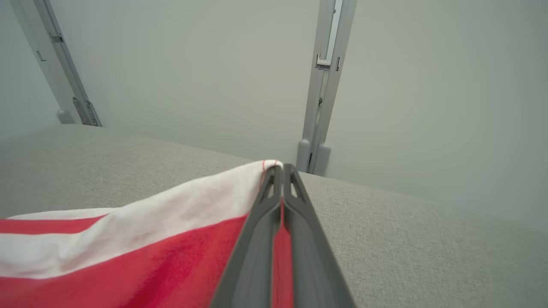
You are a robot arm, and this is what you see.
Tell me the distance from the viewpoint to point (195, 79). Looks like 69 centimetres.
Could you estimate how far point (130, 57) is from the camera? It's 72 centimetres away.
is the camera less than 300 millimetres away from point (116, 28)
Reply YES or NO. NO
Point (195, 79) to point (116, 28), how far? Straight line: 31 centimetres.
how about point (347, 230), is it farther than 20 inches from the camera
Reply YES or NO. NO
